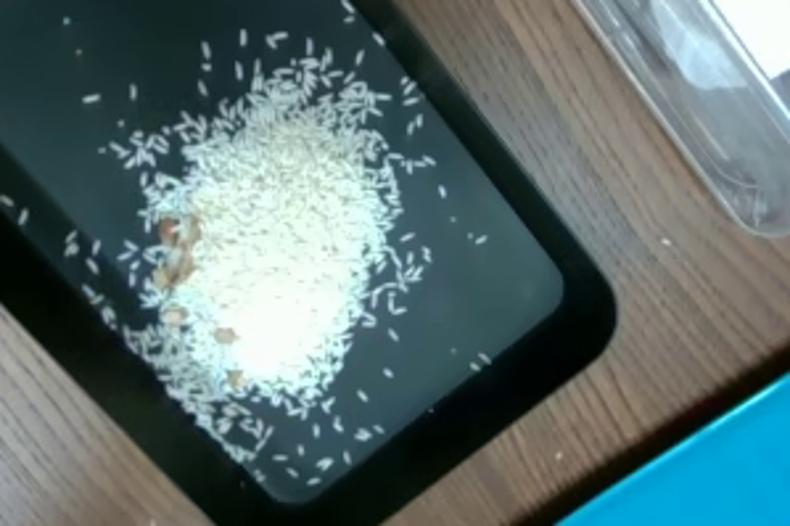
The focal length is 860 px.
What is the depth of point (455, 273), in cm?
37.7
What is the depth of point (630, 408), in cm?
39.9
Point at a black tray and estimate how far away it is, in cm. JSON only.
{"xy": [75, 14], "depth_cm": 34.4}
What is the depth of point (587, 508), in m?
0.40
